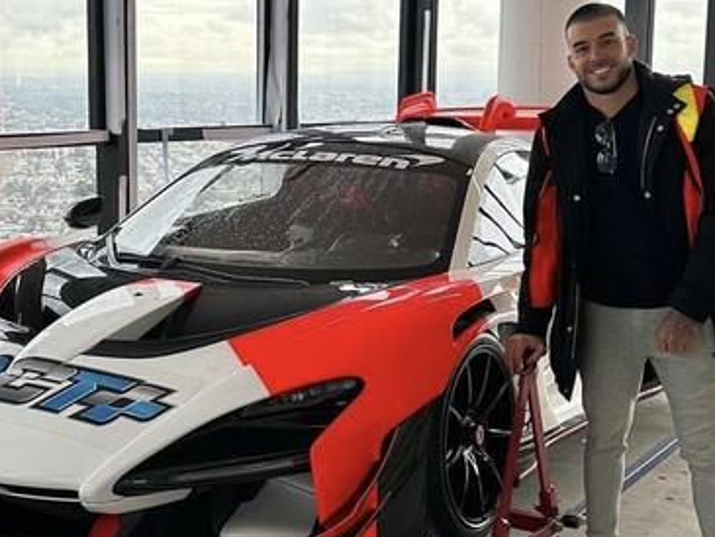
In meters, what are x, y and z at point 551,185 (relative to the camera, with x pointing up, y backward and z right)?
(0.19, -2.93, 0.44)

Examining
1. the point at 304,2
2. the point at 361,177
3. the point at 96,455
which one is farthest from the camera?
the point at 304,2

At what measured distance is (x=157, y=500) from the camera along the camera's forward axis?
97.4 inches

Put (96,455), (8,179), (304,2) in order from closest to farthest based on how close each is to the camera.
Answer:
(96,455) → (8,179) → (304,2)

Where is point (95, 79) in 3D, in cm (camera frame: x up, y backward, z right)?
(101, -682, -141)

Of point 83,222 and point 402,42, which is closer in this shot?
point 83,222

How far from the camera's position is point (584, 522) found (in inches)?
129

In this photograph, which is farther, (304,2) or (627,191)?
(304,2)

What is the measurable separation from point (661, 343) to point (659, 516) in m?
1.07

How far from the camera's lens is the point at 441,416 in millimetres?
2796

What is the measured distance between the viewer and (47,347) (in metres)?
2.75

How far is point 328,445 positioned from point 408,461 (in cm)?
24

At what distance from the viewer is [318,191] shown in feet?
11.8

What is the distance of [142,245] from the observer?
356 centimetres

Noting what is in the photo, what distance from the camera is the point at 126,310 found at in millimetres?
2886

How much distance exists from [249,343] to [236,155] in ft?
4.57

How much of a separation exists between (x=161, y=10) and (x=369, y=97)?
1.93 metres

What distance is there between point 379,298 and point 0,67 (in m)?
4.03

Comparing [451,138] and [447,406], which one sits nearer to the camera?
[447,406]

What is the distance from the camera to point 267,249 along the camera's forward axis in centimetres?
341

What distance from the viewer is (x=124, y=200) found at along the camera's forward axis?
685 centimetres

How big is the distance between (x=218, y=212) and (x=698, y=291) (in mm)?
1501

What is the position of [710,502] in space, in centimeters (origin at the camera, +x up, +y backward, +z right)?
(-51, -286, 77)
